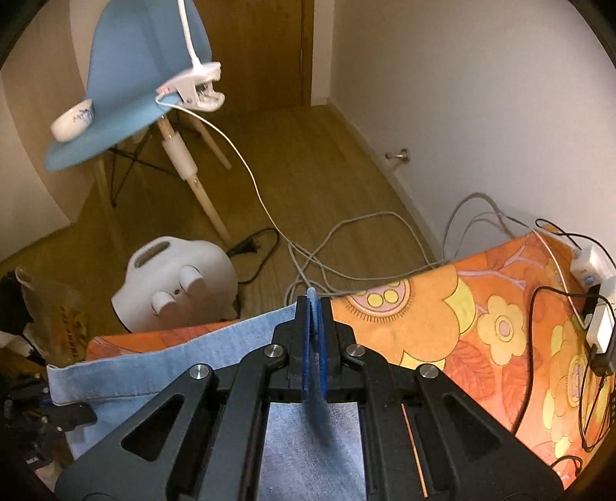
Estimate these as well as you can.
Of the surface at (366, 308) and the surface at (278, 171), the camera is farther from the surface at (278, 171).
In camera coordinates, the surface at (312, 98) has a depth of 1157 mm.
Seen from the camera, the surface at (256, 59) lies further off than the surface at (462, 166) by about 489 mm.
